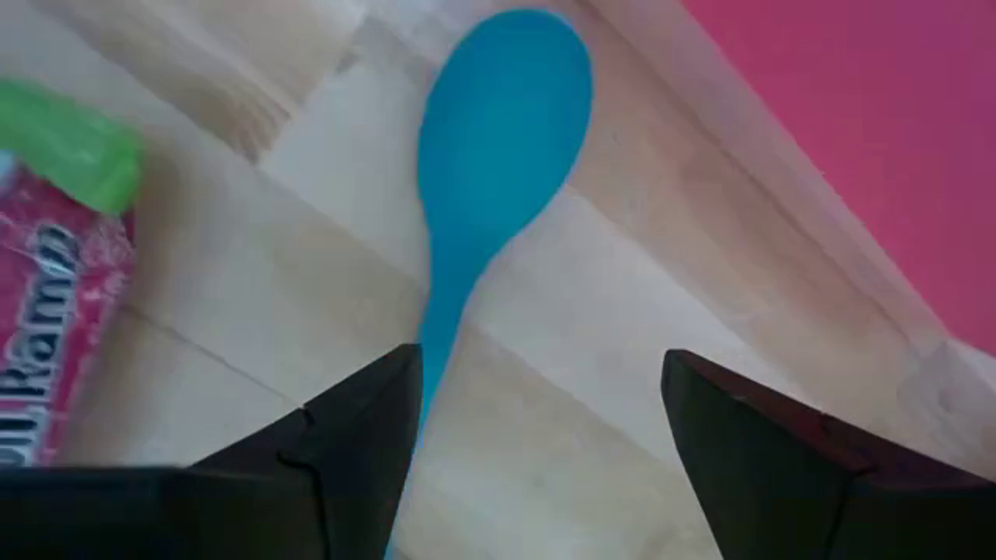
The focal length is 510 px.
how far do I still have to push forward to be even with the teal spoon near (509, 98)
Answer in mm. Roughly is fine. 29 mm in the pointing direction.
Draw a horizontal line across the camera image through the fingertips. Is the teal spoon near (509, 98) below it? No.
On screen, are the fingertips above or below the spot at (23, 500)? In the photo, the fingertips are above the spot at (23, 500).
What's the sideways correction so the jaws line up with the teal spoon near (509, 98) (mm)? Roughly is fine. For the teal spoon near (509, 98): 8 mm left.
